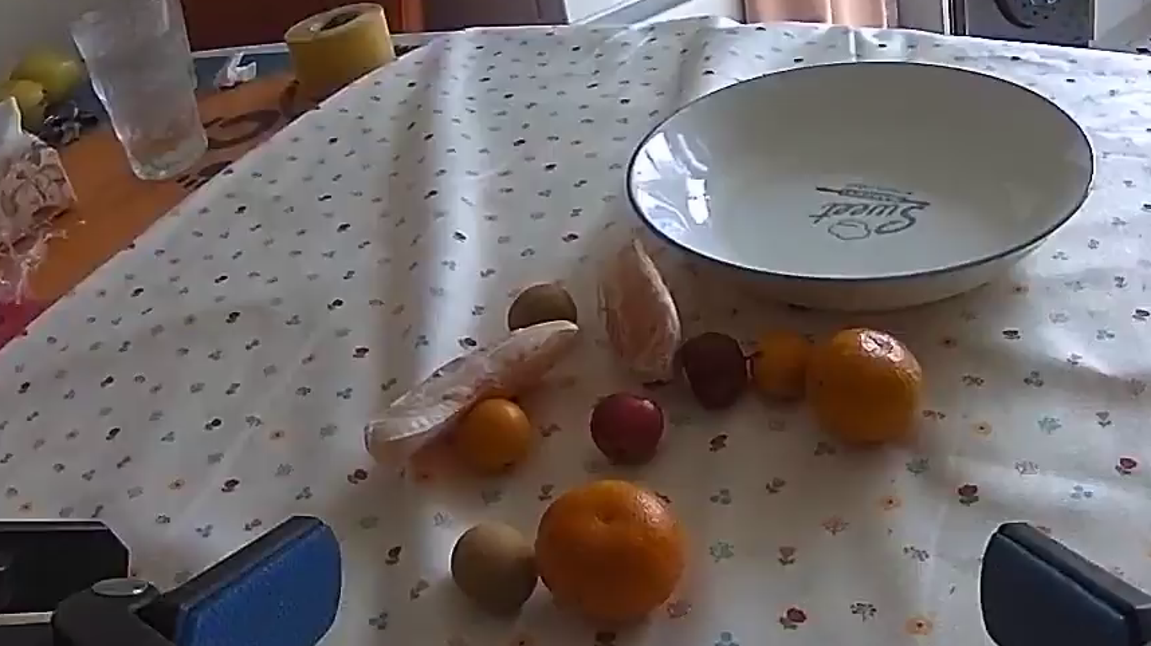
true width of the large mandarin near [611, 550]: 43 millimeters.
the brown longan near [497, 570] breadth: 28 millimeters.
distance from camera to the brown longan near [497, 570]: 290 millimeters.
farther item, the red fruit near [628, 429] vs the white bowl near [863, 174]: The white bowl.
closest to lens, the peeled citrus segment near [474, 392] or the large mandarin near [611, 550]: The large mandarin.
